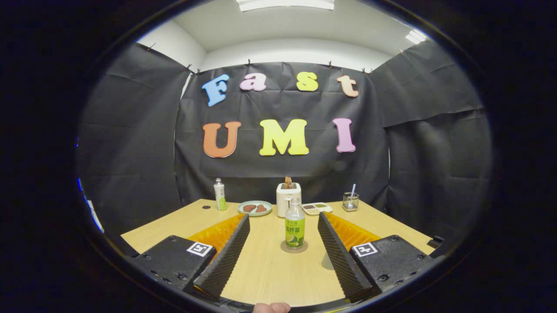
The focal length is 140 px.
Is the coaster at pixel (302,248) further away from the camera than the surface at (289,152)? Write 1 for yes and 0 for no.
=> 0
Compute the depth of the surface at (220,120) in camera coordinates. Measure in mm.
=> Its depth is about 974 mm.
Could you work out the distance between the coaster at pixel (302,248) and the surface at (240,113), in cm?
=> The distance is about 103.7 cm.
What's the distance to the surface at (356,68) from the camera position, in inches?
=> The camera is 40.6 in from the surface at (356,68).
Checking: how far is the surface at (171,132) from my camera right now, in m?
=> I'd say 0.840 m.
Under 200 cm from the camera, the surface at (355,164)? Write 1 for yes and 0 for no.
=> 1
